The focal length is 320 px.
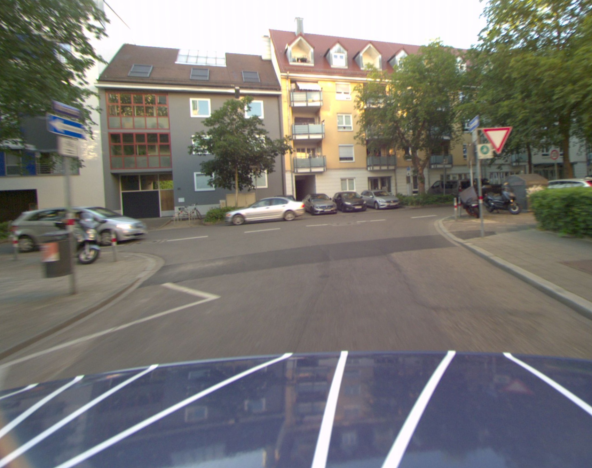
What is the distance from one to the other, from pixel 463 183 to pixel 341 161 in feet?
35.9

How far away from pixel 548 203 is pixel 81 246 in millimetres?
12510

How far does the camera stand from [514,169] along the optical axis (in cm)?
3134

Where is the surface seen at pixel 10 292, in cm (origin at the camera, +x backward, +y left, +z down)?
(-770, 570, 111)

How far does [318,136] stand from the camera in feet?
86.6

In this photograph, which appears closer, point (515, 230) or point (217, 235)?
point (515, 230)

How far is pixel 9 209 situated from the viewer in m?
25.3

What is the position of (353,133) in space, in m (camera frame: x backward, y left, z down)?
(-27.62, -5.33, -9.14)

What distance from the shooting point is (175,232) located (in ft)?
58.2

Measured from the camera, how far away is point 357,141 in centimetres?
2778

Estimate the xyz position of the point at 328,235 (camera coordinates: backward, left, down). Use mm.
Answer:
(-11884, -1295, 34)

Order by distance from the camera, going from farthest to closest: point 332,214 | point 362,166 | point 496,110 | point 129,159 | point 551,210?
point 362,166 → point 129,159 → point 332,214 → point 496,110 → point 551,210

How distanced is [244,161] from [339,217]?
263 inches

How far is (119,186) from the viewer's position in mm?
26944

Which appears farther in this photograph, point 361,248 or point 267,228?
point 267,228

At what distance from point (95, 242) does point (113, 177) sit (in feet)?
59.8

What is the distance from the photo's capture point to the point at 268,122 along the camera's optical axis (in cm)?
2628

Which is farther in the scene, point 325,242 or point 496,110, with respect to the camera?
point 496,110

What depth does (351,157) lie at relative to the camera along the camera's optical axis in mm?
28408

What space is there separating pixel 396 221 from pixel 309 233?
475 cm

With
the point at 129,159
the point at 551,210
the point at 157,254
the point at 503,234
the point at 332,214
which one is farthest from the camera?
the point at 129,159

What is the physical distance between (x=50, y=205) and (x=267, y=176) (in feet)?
48.4

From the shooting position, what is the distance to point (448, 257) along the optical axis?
7.17 metres
